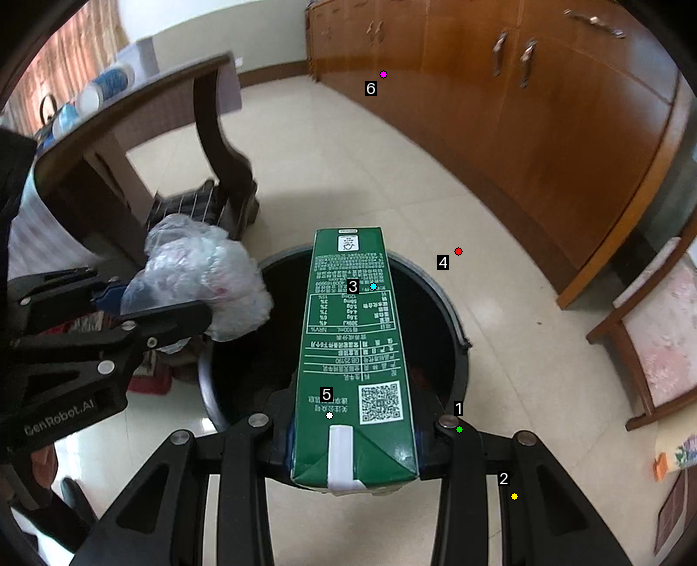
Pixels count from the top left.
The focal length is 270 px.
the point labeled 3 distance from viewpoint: 11.6 centimetres
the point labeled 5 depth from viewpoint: 7.9 centimetres
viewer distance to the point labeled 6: 85.2 centimetres
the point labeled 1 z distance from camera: 7.3 centimetres
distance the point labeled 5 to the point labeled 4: 60.7 centimetres
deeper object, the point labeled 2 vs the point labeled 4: the point labeled 4
